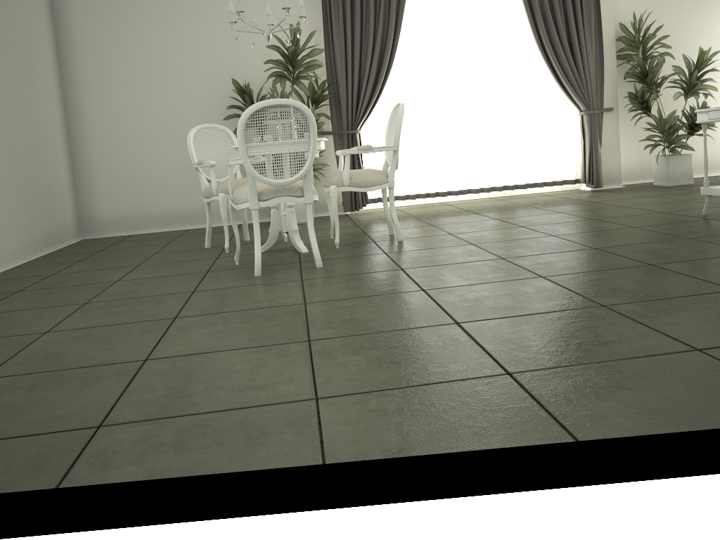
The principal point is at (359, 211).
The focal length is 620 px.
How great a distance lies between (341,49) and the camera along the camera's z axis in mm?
6858

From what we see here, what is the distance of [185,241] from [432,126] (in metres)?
3.14

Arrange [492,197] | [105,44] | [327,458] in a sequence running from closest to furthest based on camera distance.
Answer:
1. [327,458]
2. [105,44]
3. [492,197]

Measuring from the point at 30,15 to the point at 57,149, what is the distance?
1.33 metres

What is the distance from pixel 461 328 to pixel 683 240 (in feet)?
6.96

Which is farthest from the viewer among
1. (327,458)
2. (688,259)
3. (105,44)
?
(105,44)

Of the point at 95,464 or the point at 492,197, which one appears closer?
the point at 95,464

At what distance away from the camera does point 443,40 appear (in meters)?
7.15

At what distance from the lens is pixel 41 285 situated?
417cm

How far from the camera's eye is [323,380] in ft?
6.42

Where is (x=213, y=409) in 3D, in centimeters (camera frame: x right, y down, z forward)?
(-43, 58, 180)

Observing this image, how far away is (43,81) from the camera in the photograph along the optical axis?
6284mm

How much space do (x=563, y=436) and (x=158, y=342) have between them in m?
1.71

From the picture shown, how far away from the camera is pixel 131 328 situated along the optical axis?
2.82 meters

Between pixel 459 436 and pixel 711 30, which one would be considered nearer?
pixel 459 436

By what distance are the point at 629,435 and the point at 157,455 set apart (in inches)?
44.8

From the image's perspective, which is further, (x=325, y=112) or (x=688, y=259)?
(x=325, y=112)

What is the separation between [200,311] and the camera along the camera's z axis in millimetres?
3037

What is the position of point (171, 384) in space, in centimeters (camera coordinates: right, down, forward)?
(-62, 57, 204)

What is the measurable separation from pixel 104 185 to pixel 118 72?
1.25 metres

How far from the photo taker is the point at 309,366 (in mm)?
2100

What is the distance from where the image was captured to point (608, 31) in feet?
24.4

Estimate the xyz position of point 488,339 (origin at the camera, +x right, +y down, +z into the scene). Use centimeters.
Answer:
(46, 46, 222)
